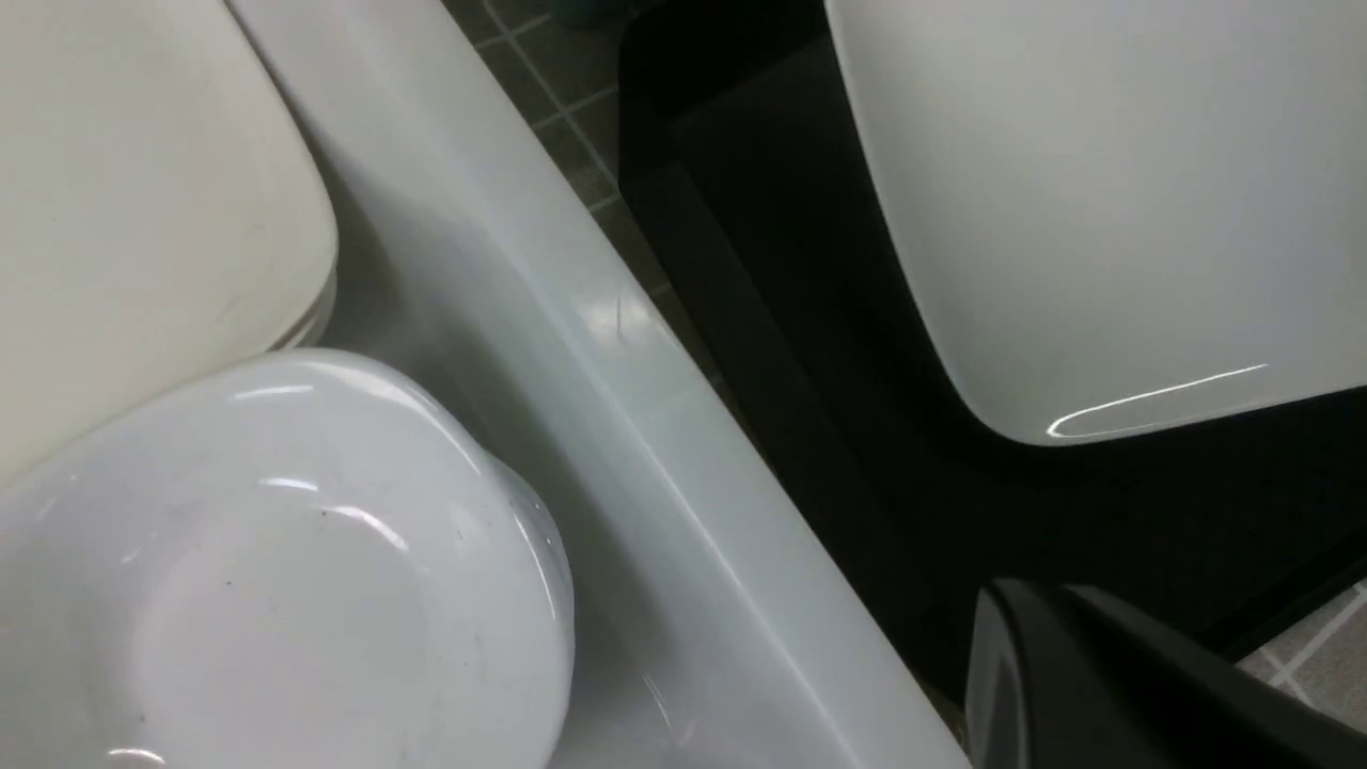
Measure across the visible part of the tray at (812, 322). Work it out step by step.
Actual size: about 28.3 cm
Edge pixels: (620, 162), (1281, 629)
Size in pixels = sqrt((1281 - 620)^2 + (629 - 162)^2) = 809 px
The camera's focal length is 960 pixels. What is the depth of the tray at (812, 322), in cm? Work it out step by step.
Depth = focal length * actual size / size in pixels = 960 * 28.3 / 809 = 33.6 cm
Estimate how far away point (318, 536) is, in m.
0.241
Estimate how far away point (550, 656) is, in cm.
22.3
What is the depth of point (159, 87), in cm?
31.3
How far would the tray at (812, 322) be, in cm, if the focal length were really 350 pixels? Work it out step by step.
Depth = focal length * actual size / size in pixels = 350 * 28.3 / 809 = 12.2 cm
